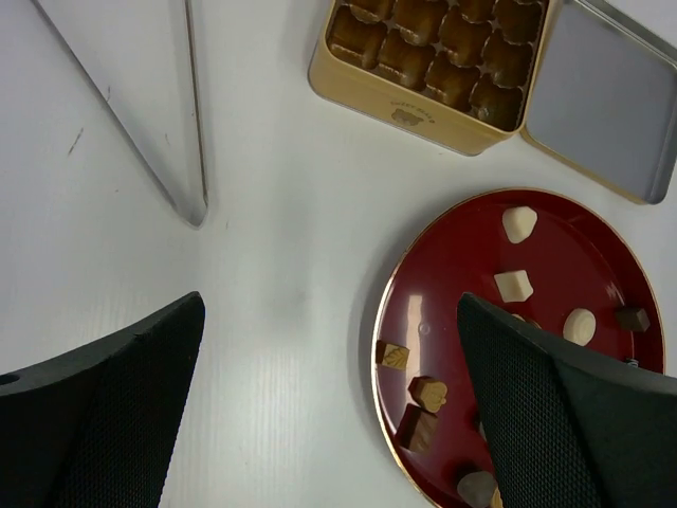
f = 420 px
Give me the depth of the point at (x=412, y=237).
372 mm.
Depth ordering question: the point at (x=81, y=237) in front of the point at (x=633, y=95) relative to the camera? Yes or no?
Yes.
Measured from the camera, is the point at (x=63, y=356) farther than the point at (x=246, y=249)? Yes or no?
No.
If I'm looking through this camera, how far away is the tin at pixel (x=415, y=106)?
337 mm.
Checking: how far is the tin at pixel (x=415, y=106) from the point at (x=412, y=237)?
111 mm.
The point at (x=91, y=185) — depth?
309 mm.
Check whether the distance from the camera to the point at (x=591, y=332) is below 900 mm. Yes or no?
Yes.
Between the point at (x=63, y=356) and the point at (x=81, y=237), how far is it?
251 mm.
